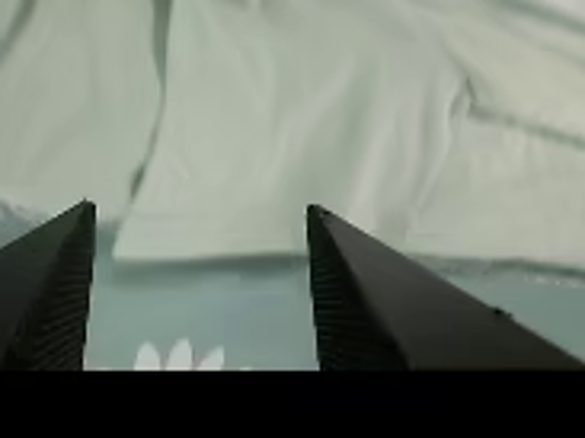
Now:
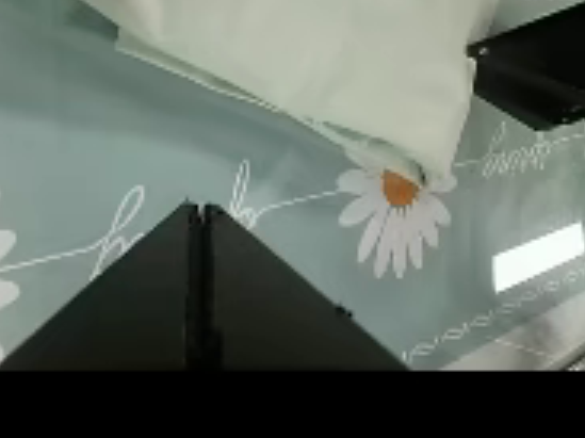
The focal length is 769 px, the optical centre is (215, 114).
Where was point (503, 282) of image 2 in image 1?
out of view
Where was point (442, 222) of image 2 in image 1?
out of view
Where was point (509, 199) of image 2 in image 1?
out of view
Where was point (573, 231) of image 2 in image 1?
out of view
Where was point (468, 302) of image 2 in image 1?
out of view
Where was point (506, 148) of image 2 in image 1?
out of view
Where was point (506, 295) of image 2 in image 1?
out of view
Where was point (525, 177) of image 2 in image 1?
out of view
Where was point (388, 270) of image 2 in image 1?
out of view
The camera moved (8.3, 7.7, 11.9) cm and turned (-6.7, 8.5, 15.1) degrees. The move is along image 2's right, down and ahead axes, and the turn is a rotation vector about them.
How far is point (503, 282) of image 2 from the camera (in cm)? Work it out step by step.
Same point in image 1: out of view, so can't triangulate
Depth ≈ 53.3 cm
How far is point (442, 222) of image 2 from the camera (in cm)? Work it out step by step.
Same point in image 1: out of view, so can't triangulate
Depth ≈ 48.5 cm
